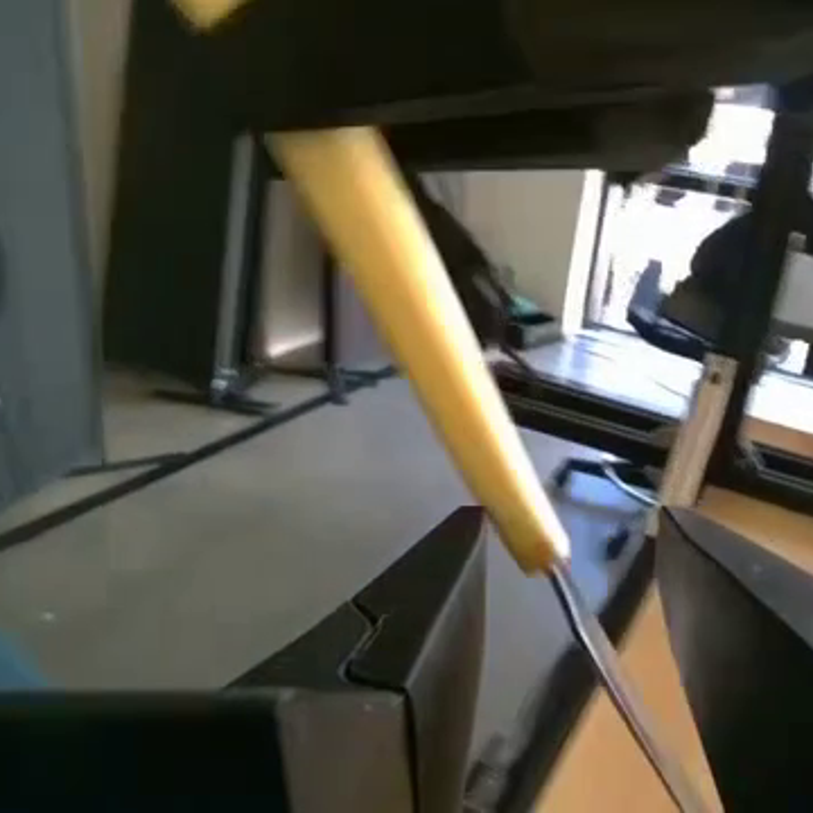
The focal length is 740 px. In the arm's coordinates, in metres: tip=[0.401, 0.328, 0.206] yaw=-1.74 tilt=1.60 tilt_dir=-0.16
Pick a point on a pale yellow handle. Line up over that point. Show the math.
Pale yellow handle: at (421, 339)
Where the gripper would land: (584, 530)
Offset right in the image ~ -0.026 m
Offset up in the image ~ 0.002 m
Image right, in the arm's axes = (cos(yaw), sin(yaw)) = (cos(-1.74), sin(-1.74)) = (-0.168, -0.986)
Image up, in the arm's axes = (-sin(yaw), cos(yaw)) = (0.986, -0.168)
Move = offset right * image right + offset up * image up = -0.026 * (-0.168, -0.986) + 0.002 * (0.986, -0.168) = (0.006, 0.025) m
Goal = tip + move = (0.401, 0.328) + (0.006, 0.025) = (0.407, 0.353) m
Distance to move = sqrt(0.006**2 + 0.025**2) = 0.026 m
Already lined up (within 0.02 m)? 0.026 >= 0.02, so no
